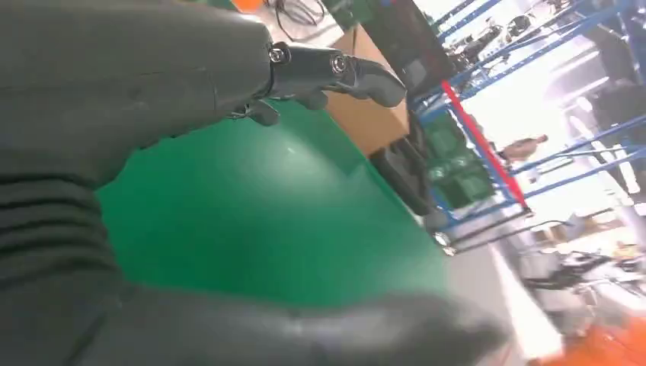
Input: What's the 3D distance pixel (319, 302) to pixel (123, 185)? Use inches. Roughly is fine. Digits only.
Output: 10
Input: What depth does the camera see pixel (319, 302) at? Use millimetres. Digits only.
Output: 404
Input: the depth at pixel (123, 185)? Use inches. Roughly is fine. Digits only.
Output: 11
